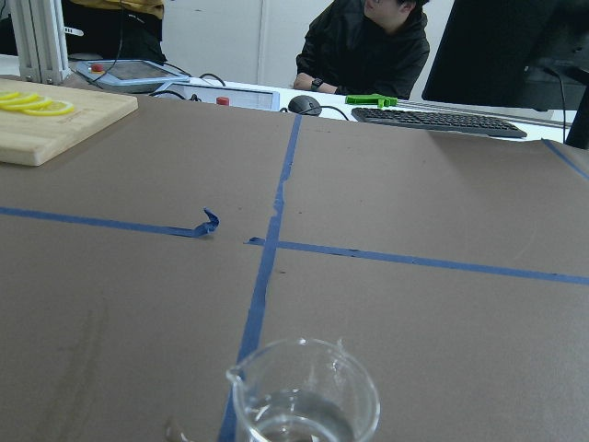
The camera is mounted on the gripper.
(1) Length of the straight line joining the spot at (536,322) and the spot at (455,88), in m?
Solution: 0.541 m.
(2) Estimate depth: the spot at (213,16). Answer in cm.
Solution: 237.8 cm.
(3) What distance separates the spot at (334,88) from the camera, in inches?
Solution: 60.4 in.
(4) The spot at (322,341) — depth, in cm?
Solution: 25.2 cm.
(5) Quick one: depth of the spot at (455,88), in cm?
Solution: 73.0 cm.
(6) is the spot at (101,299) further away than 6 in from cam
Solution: Yep.
